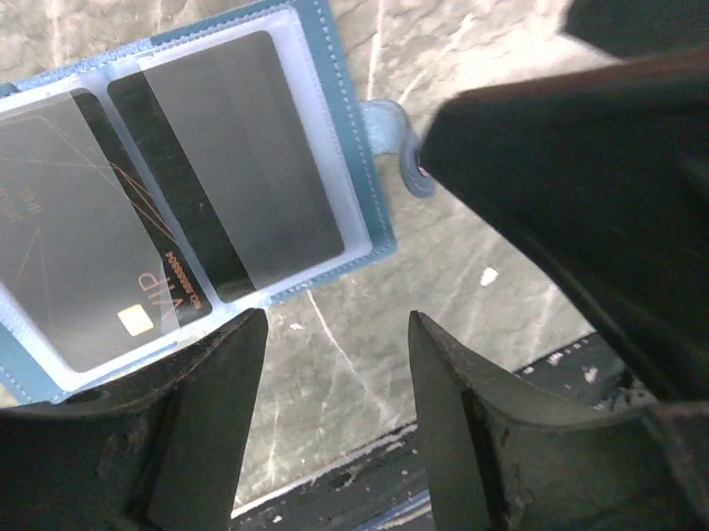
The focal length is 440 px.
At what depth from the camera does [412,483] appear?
0.880ft

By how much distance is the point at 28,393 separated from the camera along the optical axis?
6.44 inches

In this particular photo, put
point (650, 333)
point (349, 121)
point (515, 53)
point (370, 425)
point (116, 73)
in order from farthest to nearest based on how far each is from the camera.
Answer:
point (370, 425), point (515, 53), point (349, 121), point (116, 73), point (650, 333)

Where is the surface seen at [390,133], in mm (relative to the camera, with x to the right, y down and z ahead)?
(15, -56, 178)

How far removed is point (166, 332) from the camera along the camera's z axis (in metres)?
0.167

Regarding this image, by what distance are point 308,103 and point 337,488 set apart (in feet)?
0.680

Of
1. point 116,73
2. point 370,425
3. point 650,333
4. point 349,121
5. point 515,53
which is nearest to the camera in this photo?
point 650,333

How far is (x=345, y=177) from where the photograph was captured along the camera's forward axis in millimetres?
170

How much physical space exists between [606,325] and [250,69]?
0.134m

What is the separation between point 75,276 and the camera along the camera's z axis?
0.492ft

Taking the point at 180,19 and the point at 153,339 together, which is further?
the point at 153,339

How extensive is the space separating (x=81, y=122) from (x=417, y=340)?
127mm

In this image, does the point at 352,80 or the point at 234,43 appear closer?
the point at 234,43

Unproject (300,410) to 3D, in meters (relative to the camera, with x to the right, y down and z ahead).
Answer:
(-0.026, 0.072, 0.218)

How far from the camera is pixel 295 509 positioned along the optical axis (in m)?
0.242

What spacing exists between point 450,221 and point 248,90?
0.108m

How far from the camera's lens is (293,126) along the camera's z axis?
0.156 metres

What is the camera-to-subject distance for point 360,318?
20.9 centimetres

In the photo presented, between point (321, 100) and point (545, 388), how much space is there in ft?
0.750

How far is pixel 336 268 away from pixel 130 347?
86mm

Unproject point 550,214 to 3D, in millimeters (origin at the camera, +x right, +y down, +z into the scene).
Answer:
(28, -8, 62)

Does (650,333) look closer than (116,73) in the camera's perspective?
Yes

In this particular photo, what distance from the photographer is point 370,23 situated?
0.528 feet
